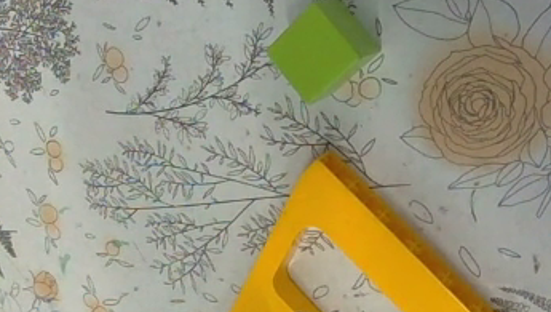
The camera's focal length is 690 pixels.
Tell me the distance between the camera and the surface at <356, 48>. 247 mm.
Is the surface at <107, 58> in front of the surface at <428, 69>, as seen from the camera? Answer yes or no. No.
If you measured straight from the surface at <366, 136> to the surface at <182, 178> with a ruler, what would you get? 85 mm.
Camera-to-surface at <366, 136> range? 275 mm.
What's the distance from my viewpoint to the surface at <11, 184>? 356 mm.
How far is the surface at <170, 311> located from the surface at <428, 69>? 162 mm.
